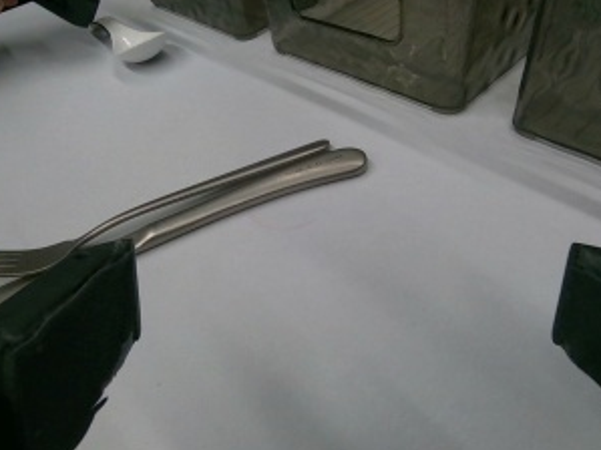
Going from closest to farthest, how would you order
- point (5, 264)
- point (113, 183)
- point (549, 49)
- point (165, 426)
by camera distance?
point (165, 426) < point (549, 49) < point (5, 264) < point (113, 183)

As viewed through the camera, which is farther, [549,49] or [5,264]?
[5,264]

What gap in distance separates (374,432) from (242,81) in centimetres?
23.0

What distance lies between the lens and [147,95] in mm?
299

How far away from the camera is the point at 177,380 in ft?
0.51

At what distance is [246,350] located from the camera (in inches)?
6.28

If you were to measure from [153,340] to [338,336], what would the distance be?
7.2 cm

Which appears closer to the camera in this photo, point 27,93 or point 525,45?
point 525,45

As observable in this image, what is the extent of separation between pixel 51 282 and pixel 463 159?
7.10 inches

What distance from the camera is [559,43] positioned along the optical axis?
174mm

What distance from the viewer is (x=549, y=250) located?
0.16 meters

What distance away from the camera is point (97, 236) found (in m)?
0.21

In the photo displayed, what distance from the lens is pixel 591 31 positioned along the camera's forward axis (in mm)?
163

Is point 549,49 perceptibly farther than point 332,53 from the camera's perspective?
No

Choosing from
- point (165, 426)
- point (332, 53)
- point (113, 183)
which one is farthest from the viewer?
point (332, 53)

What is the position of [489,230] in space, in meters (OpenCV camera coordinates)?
(0.075, 0.002, 0.173)

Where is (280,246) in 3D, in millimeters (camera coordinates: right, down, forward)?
(-9, 9, 189)

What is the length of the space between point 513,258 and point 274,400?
10.1cm

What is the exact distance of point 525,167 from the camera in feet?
0.63

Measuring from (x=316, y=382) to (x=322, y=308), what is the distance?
0.03m

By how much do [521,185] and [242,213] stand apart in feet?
0.41

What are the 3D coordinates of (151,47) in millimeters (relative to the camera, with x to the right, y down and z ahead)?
(-112, -134, 326)

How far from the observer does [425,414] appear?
0.439 ft
